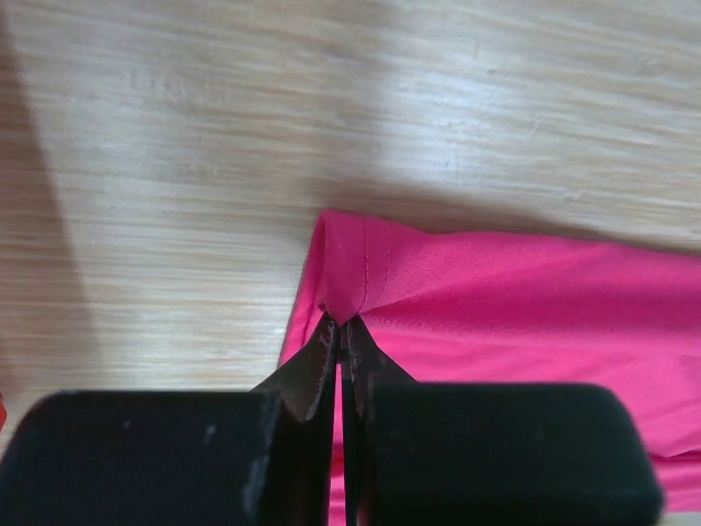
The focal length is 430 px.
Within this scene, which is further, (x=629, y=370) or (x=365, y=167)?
(x=629, y=370)

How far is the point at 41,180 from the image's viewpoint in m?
0.13

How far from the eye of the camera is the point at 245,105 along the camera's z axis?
0.12 m

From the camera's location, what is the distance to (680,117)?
0.15 m

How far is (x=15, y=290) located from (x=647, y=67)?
225 mm

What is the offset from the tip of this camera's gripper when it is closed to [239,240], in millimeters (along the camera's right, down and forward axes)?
(-36, -27, 3)

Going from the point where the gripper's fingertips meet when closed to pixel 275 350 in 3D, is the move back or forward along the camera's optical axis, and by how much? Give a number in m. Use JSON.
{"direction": "forward", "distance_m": 0.041}

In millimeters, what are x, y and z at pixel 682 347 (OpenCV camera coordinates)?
(169, 42, 217)

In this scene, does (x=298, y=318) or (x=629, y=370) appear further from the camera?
(x=629, y=370)

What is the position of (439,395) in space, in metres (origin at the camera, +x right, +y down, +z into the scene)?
(0.007, 0.010, 0.034)

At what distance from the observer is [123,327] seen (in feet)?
0.55

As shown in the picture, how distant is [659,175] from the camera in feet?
0.53

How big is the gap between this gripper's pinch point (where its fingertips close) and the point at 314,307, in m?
0.02

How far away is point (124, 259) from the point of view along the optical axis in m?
0.15

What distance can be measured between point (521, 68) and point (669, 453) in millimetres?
320

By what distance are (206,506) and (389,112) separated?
0.400 feet

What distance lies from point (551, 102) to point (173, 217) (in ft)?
0.42

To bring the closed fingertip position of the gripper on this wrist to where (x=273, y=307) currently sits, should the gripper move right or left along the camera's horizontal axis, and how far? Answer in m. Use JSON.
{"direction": "left", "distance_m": 0.028}

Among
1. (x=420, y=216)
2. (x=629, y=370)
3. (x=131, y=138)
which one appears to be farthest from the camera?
(x=629, y=370)

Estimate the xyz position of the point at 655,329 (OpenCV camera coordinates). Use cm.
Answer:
(14.5, 3.0, 20.2)

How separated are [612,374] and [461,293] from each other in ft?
0.42

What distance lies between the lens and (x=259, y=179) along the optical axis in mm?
139

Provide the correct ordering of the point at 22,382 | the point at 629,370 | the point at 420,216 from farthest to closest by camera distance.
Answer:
the point at 629,370 > the point at 22,382 > the point at 420,216

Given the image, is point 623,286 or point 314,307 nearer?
point 314,307

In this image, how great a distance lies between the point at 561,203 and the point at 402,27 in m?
0.09

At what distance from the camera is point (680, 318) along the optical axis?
20.3 cm

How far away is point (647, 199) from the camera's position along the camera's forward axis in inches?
6.57
